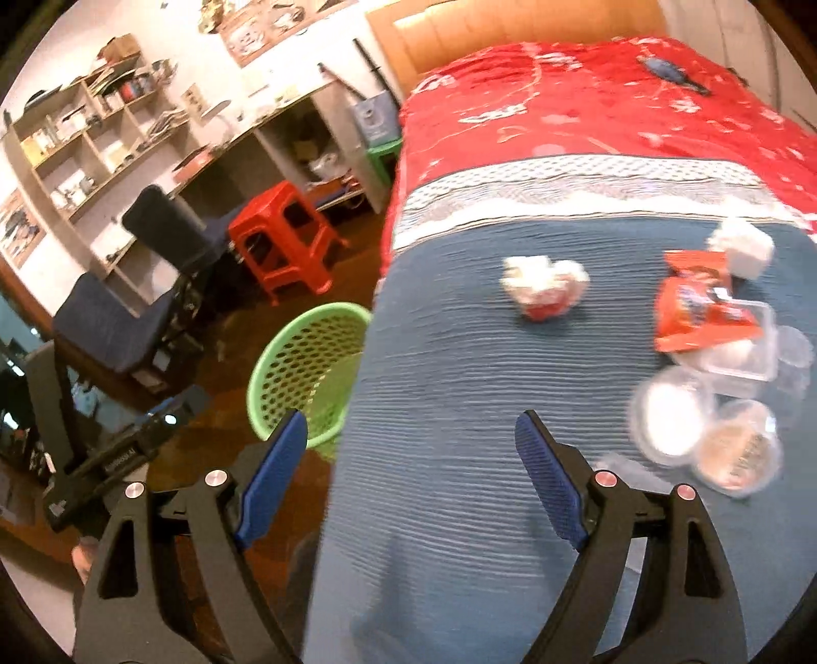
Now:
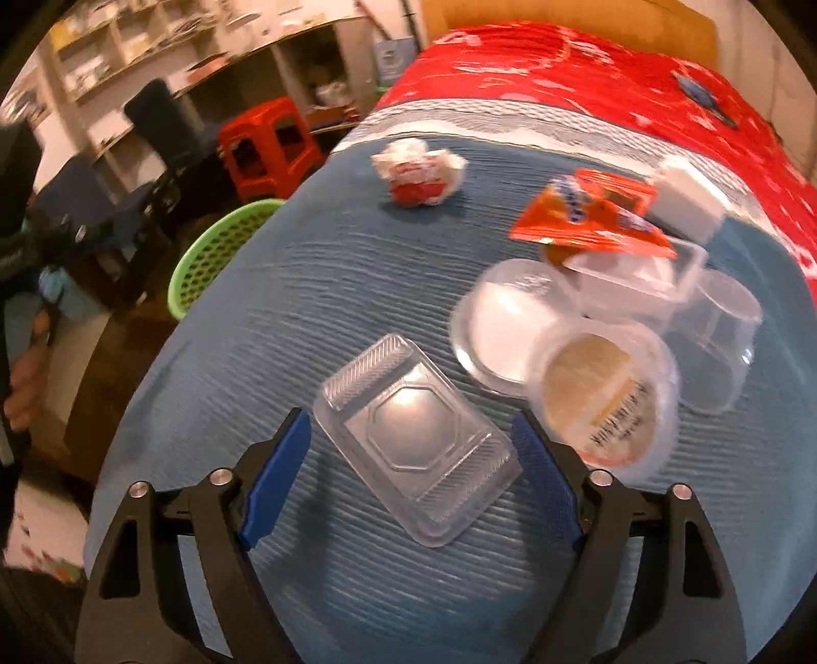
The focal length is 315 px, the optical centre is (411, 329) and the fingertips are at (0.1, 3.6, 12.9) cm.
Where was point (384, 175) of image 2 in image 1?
[521, 300]
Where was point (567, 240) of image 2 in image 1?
[698, 344]
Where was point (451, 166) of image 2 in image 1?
[578, 279]
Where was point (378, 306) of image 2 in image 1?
[572, 431]
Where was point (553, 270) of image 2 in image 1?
[693, 370]
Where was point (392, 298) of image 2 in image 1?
[578, 419]
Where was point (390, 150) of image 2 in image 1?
[518, 273]
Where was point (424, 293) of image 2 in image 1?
[600, 407]
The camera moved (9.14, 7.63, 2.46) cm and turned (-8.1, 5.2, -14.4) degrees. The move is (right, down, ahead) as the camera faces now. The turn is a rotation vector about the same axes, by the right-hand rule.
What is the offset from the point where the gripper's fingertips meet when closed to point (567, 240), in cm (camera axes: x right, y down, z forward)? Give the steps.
In image 1: (698, 344)
Lens distortion: too large to triangulate
Estimated depth ≈ 13.5 cm
Right of the camera ≈ 7.6 cm
Down from the camera ≈ -4.3 cm
From the fingertips = (right, down, depth) − fingertips = (7.6, -4.3, 13.5) − (0.1, 3.6, 12.9) = (7.5, -7.9, 0.6) cm
Between the fingers? no
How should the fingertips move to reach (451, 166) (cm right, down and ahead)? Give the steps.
In image 1: (578, 279)
Lens distortion: too large to triangulate
Estimated depth ≈ 19.6 cm
Right of the camera ≈ 2.8 cm
Down from the camera ≈ -11.3 cm
From the fingertips = (right, down, depth) − fingertips = (2.8, -11.3, 19.6) − (0.1, 3.6, 12.9) = (2.7, -14.9, 6.7) cm
Between the fingers? no
